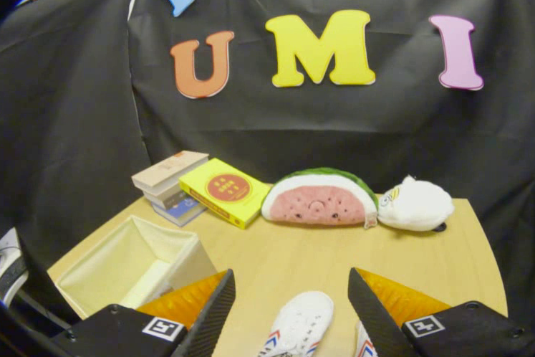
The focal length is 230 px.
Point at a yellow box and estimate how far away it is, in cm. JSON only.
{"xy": [230, 193], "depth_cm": 64.2}
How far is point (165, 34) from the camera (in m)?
0.793
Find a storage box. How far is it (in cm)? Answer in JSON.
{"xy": [148, 259], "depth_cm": 42.7}
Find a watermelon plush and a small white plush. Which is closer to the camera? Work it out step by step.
Watermelon plush: at (320, 196), depth ≈ 55.7 cm
Small white plush: at (415, 203), depth ≈ 47.1 cm
Compare the depths: 47.1 < 55.7
Answer: small white plush
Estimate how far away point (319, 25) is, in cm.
63.5
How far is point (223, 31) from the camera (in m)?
0.740
